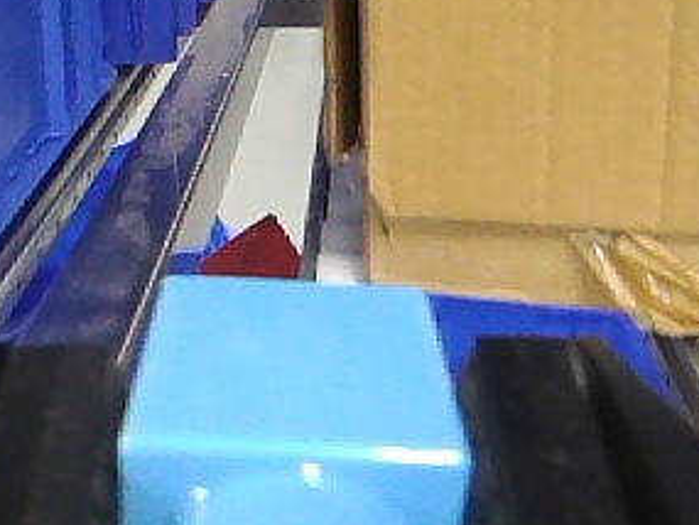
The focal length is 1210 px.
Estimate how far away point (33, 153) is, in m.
0.585
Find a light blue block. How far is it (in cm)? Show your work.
Location: (293, 440)
Edges: (123, 502), (462, 502)
Apparent span = 462 - 123 = 339 px
Actual span ≈ 2.8 cm
Depth = focal length × actual span / apparent span = 1210 × 2.8 / 339 = 10.0 cm
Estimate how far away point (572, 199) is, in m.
0.440
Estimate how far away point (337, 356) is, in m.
0.115
